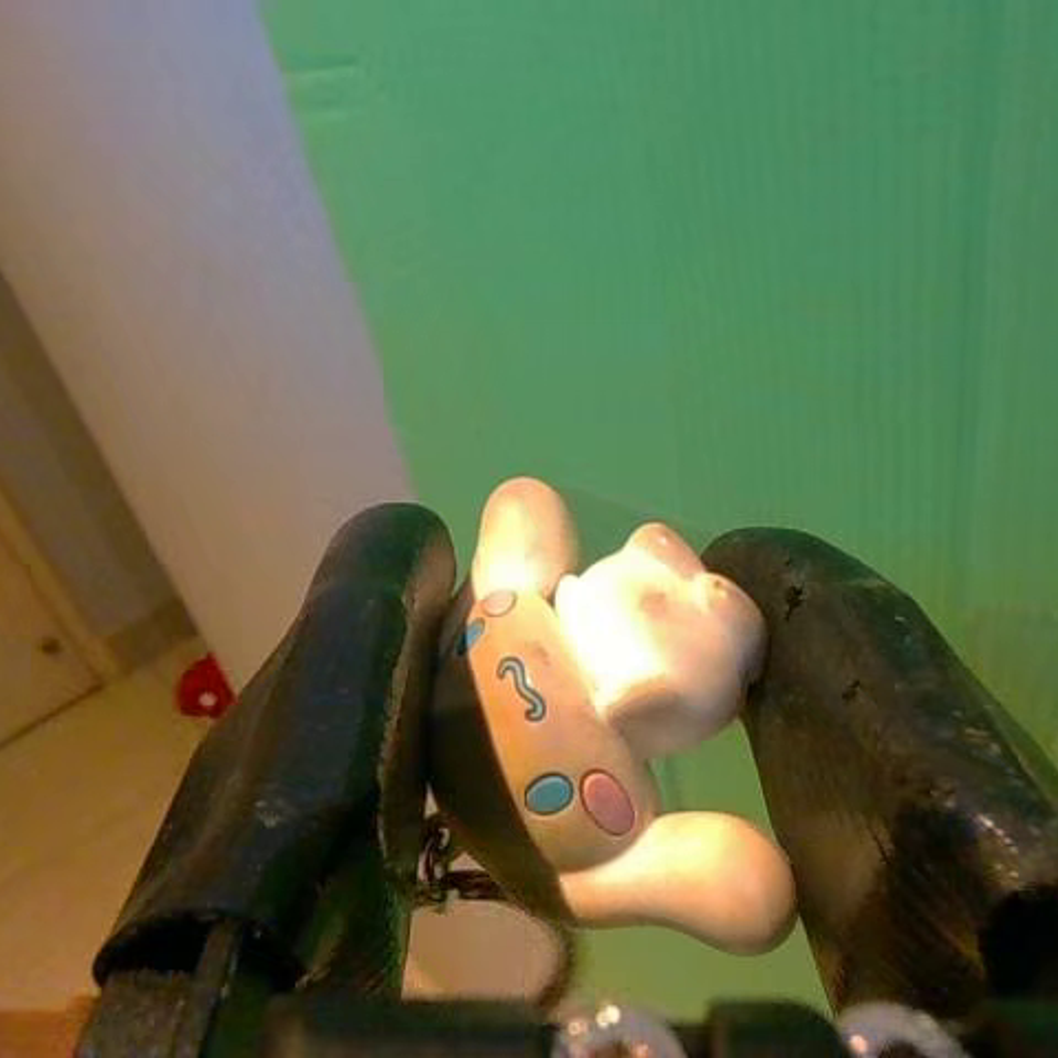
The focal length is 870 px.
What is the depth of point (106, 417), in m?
0.675
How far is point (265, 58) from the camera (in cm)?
22.6
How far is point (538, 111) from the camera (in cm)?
15.9
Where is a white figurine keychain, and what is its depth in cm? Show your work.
Position in the image: (580, 677)
Edges: (593, 923), (662, 526)
Size in pixels = sqrt((662 - 593)^2 + (923 - 526)^2) = 403 px
Real size ≈ 4.0 cm
Depth = focal length * real size / size in pixels = 870 * 4.0 / 403 = 8.6 cm
